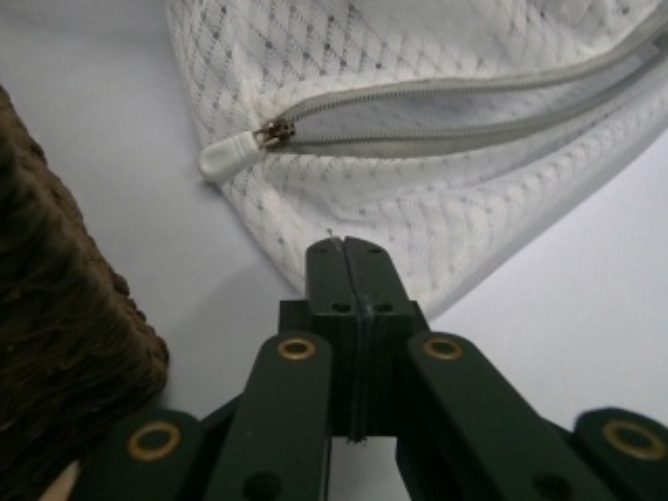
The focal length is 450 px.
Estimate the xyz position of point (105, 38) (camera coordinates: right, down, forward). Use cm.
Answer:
(-10.2, -9.4, 19.3)

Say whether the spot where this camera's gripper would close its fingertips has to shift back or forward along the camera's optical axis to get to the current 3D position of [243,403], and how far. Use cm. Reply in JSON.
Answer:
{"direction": "back", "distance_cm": 5.4}

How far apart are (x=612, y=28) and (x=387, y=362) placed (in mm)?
211

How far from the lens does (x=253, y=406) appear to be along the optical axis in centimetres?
6.0

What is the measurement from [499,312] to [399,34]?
0.119 metres

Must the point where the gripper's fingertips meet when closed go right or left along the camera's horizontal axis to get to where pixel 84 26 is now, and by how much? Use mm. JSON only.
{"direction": "left", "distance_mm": 111}

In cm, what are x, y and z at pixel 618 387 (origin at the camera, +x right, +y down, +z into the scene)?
(10.0, 4.8, 16.7)

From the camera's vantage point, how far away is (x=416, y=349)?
0.243 ft

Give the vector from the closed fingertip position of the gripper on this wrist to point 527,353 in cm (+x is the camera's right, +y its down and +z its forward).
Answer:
(7.0, 3.0, 5.6)

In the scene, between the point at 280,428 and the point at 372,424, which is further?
the point at 372,424

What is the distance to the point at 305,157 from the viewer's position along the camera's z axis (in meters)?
0.175

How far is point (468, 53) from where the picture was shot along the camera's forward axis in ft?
0.649

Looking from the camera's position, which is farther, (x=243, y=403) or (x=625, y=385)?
(x=625, y=385)

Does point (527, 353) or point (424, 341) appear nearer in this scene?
point (424, 341)

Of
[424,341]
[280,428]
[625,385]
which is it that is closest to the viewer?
[280,428]

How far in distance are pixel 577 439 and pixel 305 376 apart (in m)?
0.036

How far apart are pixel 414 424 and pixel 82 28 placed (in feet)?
0.696

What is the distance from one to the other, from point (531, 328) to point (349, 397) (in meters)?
0.115

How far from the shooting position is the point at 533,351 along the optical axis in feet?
0.560

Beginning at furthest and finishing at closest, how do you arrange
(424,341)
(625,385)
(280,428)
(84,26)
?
(84,26), (625,385), (424,341), (280,428)

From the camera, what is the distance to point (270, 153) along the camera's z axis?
17.3 cm

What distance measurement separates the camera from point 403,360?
2.97 inches

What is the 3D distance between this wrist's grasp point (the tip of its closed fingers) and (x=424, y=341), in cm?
4.1

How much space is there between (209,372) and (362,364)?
0.272 ft

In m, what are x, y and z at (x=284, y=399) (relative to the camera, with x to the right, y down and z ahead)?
(-0.007, 0.021, 0.062)

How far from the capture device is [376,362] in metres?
0.083

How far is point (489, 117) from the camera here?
0.199m
